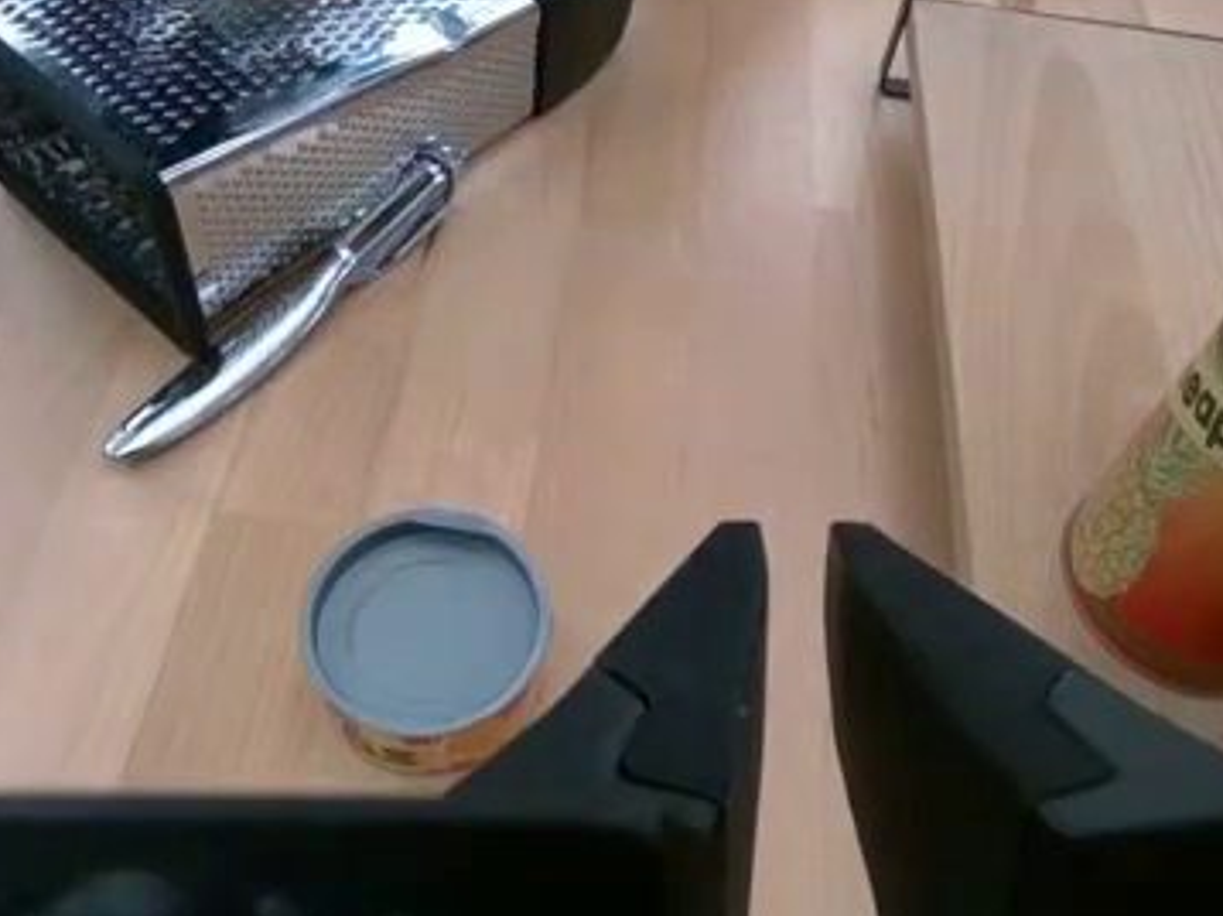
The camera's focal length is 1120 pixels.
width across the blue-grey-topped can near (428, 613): 63 millimeters.
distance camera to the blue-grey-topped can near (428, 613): 300 millimeters.
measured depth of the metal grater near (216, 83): 351 millimeters.
